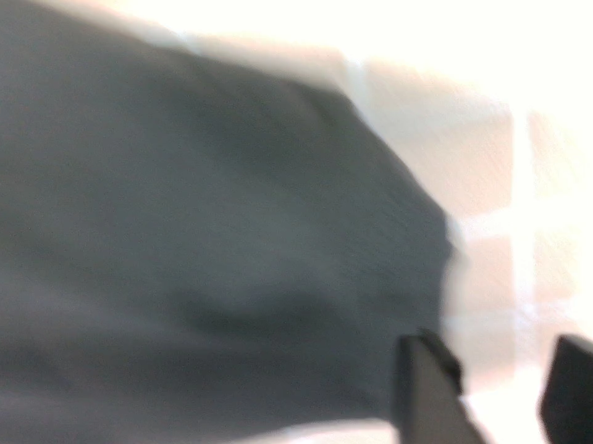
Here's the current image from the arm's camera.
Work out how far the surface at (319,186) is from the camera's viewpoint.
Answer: Around 149 millimetres.
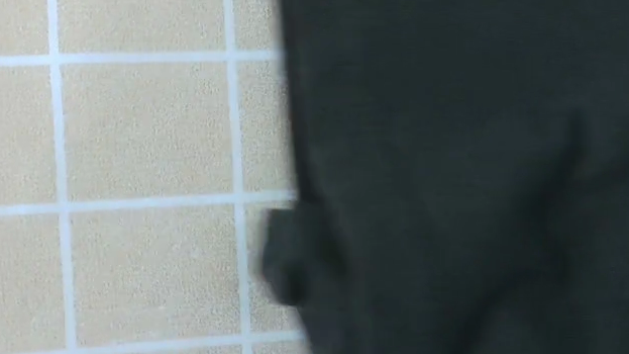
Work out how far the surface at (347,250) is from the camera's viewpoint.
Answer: Around 252 millimetres.
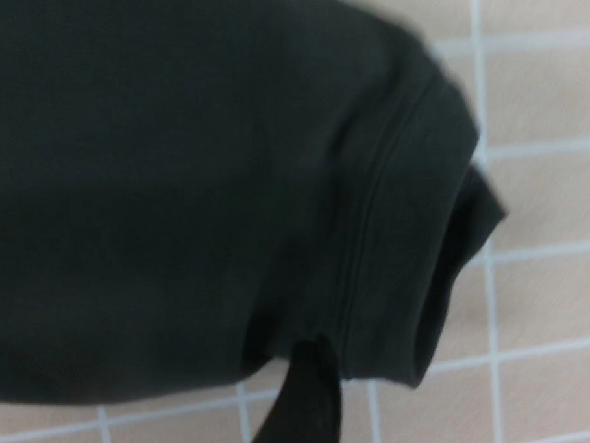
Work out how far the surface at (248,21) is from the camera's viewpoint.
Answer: Around 172 millimetres.
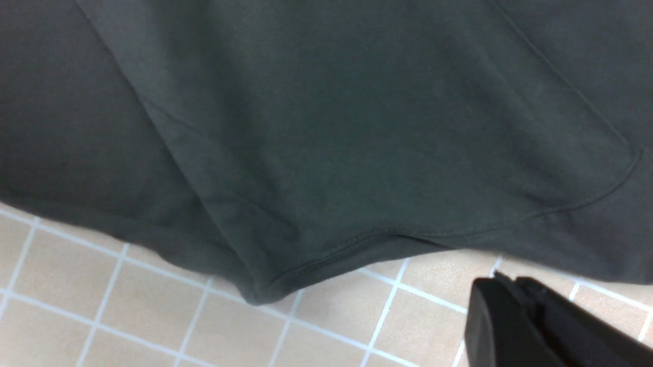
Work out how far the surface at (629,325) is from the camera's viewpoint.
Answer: Around 267 millimetres.
